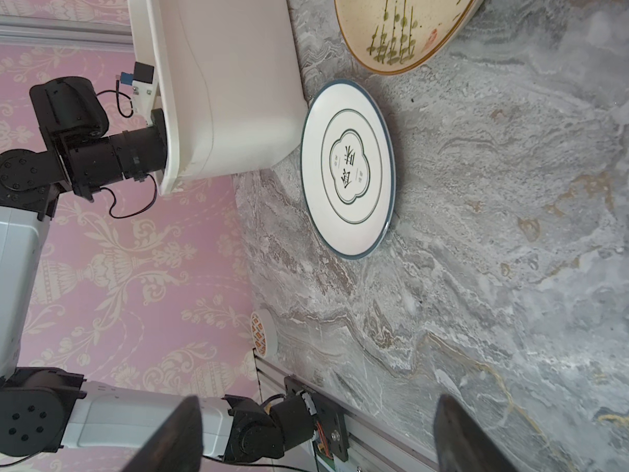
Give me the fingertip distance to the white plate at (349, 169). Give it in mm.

roughly 316 millimetres

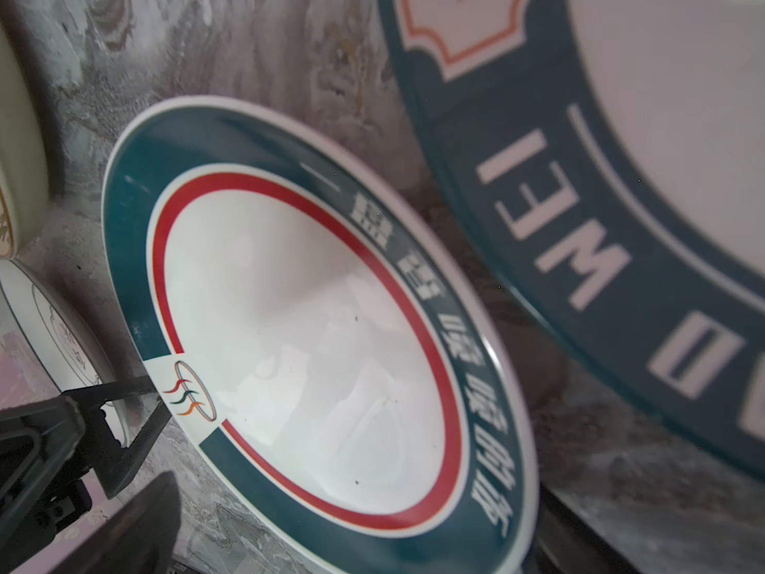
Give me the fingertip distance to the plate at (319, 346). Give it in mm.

roughly 42 millimetres

